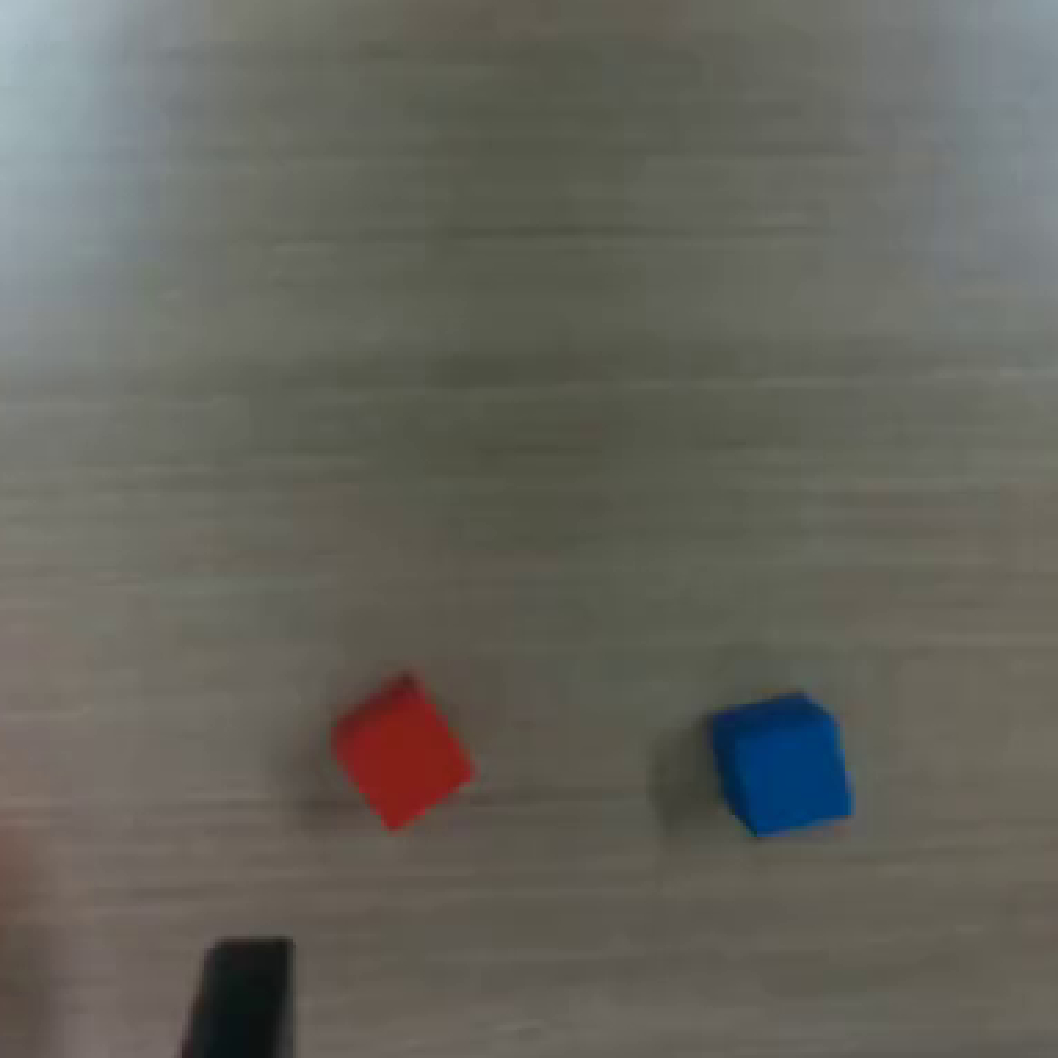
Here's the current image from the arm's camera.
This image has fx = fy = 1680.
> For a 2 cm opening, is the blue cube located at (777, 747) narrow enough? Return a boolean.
False
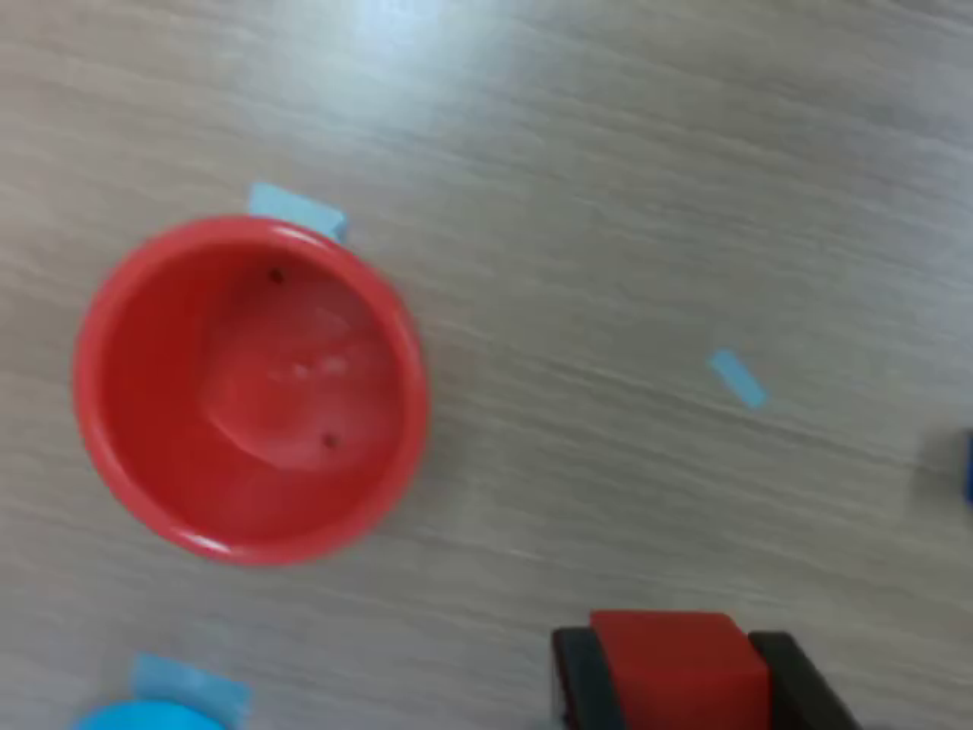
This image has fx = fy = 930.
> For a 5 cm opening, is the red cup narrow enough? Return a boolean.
False
